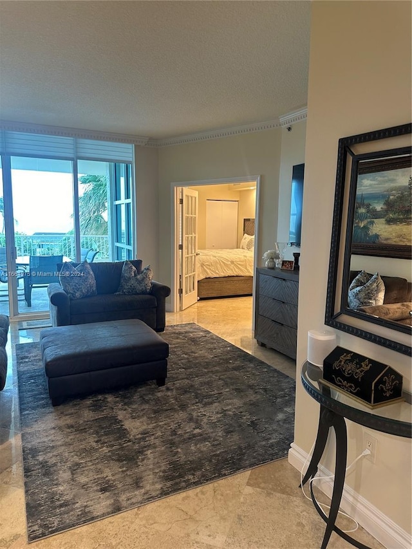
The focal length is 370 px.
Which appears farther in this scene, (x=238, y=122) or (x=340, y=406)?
(x=238, y=122)

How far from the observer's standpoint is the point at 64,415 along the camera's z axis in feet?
9.15

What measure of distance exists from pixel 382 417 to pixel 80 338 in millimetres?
2530

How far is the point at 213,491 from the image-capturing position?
6.63 ft

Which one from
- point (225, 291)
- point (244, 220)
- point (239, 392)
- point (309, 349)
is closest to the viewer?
point (309, 349)

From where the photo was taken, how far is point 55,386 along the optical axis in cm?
285

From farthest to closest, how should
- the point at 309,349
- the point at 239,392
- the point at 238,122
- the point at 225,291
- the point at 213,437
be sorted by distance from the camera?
1. the point at 225,291
2. the point at 238,122
3. the point at 239,392
4. the point at 213,437
5. the point at 309,349

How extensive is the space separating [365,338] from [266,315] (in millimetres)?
2531

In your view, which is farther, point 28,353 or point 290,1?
point 28,353

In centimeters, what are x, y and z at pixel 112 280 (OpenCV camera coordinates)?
(-128, 9, 511)

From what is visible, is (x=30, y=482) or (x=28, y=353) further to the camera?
(x=28, y=353)

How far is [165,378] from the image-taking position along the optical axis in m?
3.32

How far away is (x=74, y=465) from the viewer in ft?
7.27

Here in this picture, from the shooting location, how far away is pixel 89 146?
561cm

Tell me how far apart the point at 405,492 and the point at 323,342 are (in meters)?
0.70

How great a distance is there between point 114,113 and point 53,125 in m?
1.25

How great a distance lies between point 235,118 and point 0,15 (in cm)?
282

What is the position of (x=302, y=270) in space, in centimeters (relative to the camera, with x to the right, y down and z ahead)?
(55, -2, 212)

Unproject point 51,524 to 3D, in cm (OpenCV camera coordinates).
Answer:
(-74, 121, 179)

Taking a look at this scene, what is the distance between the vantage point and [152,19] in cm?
228

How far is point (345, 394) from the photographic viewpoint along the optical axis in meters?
1.57

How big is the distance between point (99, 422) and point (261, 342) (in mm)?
2222

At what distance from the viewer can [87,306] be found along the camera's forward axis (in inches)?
177
